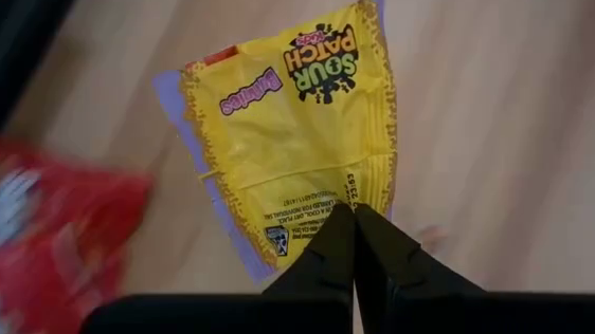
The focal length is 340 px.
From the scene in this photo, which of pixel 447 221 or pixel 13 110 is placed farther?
pixel 447 221

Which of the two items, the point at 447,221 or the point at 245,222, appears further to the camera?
the point at 447,221

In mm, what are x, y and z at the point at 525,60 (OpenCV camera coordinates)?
(134, -62, 192)

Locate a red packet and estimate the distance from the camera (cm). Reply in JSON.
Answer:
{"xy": [37, 232], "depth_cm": 14.4}

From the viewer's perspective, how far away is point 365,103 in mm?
104

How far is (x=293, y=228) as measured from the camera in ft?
0.366

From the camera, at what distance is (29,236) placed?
14.3 cm

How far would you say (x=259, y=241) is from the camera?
0.115 meters

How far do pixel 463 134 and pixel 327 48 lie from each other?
11.8 centimetres

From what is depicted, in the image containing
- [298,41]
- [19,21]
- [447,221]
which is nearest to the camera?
[298,41]

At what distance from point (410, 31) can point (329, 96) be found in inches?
4.17

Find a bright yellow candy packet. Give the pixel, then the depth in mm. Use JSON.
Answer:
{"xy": [290, 116], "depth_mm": 109}

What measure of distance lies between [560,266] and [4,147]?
0.288 meters

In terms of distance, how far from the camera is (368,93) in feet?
0.339

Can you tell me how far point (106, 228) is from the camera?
152 mm

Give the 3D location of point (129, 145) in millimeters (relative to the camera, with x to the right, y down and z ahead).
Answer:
(-77, -10, 161)

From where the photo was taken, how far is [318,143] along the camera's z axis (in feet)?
0.353

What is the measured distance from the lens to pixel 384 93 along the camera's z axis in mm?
104

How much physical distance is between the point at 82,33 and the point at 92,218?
84 millimetres
